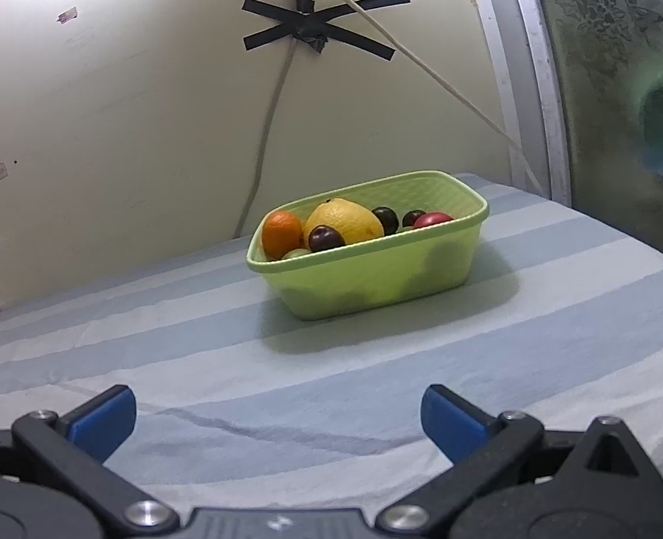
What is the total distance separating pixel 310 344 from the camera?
0.28 meters

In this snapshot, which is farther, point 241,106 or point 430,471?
point 241,106

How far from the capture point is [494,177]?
2.063 ft

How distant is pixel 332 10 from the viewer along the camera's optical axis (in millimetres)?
506

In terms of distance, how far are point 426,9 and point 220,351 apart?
20.81 inches

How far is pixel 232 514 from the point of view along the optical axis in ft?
0.18

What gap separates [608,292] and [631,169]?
0.984 feet

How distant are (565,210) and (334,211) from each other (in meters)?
0.23

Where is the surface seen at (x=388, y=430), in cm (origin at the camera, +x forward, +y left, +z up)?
(19.6, -2.8, -7.6)

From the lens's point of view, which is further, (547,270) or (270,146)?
(270,146)

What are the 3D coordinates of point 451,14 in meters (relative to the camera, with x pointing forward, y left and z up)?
(0.532, -0.182, 0.362)

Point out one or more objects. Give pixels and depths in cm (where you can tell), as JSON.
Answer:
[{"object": "large yellow fruit", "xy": [342, 221], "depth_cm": 32.6}, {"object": "glass door", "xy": [651, 85]}, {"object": "cable", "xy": [263, 143]}, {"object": "light green basket", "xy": [375, 284], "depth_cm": 28.6}, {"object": "red fruit", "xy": [431, 218], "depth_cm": 28.8}]

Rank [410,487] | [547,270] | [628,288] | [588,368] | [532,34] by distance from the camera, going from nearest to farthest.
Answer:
1. [410,487]
2. [588,368]
3. [628,288]
4. [547,270]
5. [532,34]

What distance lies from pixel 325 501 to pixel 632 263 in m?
0.26

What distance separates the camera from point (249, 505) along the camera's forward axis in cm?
17.2

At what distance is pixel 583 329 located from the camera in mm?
219

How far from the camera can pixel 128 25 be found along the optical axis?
1.558 feet

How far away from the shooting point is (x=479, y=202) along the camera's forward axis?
289 mm
